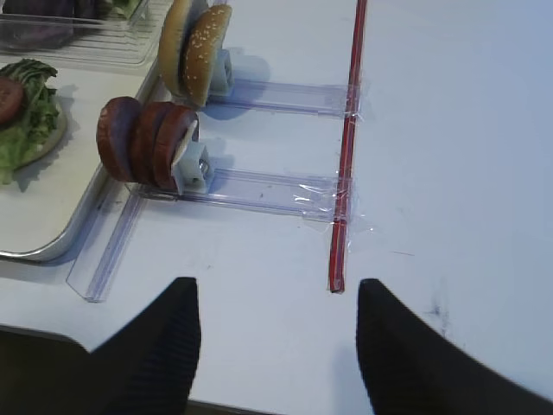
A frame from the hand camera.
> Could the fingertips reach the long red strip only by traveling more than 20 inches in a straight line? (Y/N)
N.
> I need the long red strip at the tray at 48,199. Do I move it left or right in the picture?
Left.
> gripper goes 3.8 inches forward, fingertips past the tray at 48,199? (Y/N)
N.
